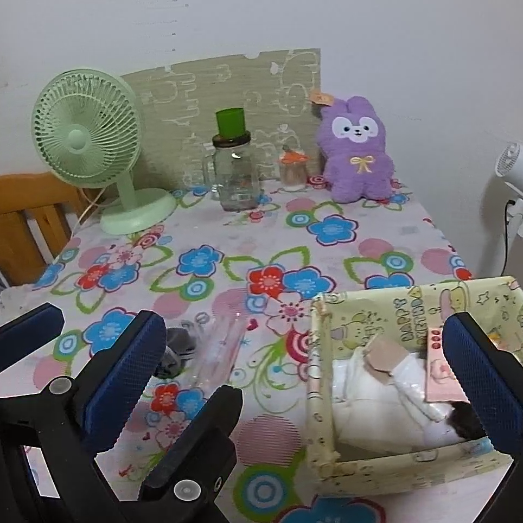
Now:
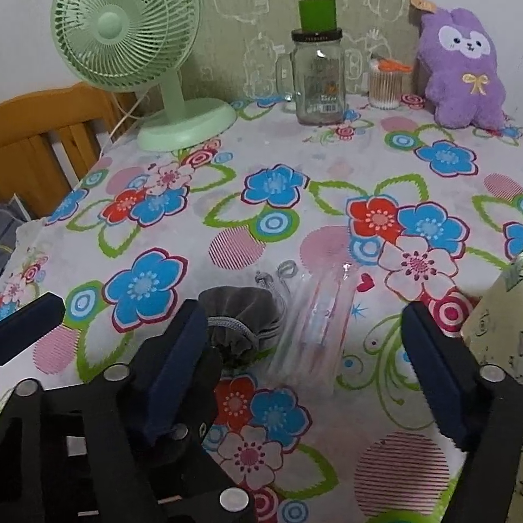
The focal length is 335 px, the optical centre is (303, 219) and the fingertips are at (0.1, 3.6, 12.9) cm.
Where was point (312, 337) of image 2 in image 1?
[212, 357]
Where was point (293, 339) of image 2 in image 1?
[201, 359]
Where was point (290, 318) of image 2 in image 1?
[201, 347]
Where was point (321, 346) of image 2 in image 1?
[217, 362]
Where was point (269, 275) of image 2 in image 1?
[190, 322]
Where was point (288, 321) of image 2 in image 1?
[200, 349]
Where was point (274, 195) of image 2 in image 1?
[198, 268]
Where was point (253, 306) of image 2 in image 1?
[175, 339]
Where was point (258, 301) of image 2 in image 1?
[178, 335]
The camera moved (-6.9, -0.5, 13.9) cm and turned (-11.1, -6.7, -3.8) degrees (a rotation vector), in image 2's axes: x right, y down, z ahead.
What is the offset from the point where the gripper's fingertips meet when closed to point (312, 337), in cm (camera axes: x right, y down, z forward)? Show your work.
Match in image 1: (212, 357)
Lens distortion: too large to triangulate
Depth by eye ≈ 20.6 cm
Right of the camera ≈ 0.6 cm
Down from the camera ≈ 7.5 cm
Offset = (right, down, depth) − fingertips = (0.6, 7.5, 20.6) − (0.1, 3.6, 12.9) = (0.5, 3.9, 7.7) cm
Between the fingers? no
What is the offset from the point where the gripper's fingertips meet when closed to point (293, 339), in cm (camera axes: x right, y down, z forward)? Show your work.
Match in image 1: (201, 359)
Lens distortion: too large to triangulate
Depth by eye ≈ 20.9 cm
Right of the camera ≈ -0.6 cm
Down from the camera ≈ 7.8 cm
Offset = (right, down, depth) − fingertips = (-0.6, 7.8, 20.9) − (0.1, 3.6, 12.9) = (-0.7, 4.2, 8.0) cm
Between the fingers? no
